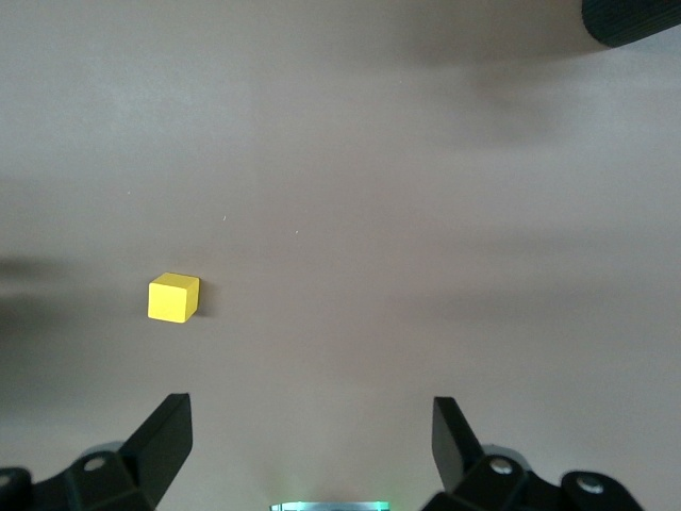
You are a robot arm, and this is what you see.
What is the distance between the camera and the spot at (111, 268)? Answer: 0.576 meters
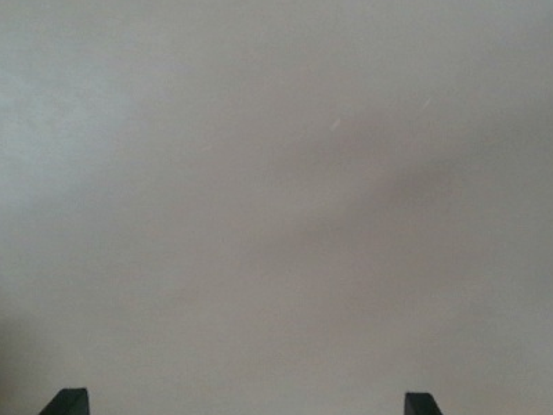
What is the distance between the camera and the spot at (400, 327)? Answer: 0.596 meters
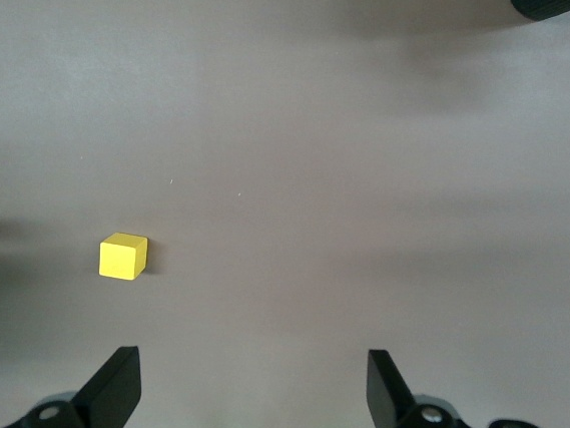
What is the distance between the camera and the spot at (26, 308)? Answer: 0.605 meters
